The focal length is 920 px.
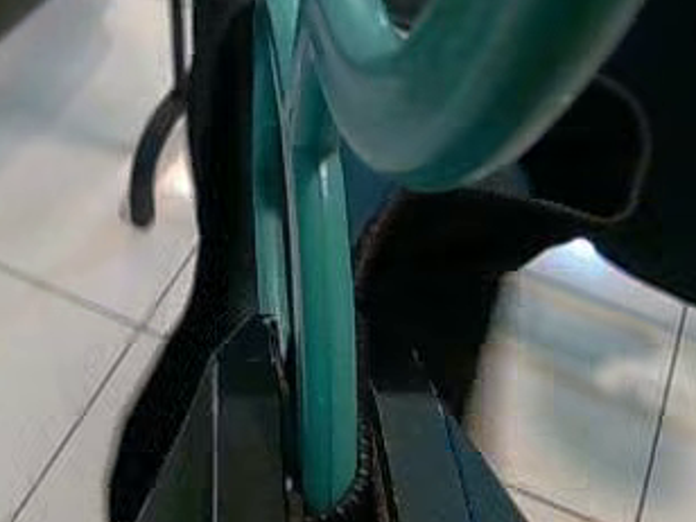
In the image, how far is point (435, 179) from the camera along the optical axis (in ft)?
0.215

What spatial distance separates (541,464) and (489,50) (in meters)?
0.937

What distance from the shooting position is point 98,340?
3.117ft

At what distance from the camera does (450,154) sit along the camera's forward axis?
6.4 centimetres

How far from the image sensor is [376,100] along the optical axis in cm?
6.6

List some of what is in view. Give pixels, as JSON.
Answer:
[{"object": "green hanger", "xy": [310, 303]}]

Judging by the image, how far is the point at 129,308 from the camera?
0.973 meters

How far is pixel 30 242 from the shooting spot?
100.2 cm

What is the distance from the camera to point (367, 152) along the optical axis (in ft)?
0.222

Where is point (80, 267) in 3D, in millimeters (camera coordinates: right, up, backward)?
(-304, -7, -992)

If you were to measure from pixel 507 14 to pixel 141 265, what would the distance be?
97.9 cm

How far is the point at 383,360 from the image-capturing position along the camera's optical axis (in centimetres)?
8.9

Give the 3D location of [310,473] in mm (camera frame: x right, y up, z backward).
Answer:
(-3, -17, -76)
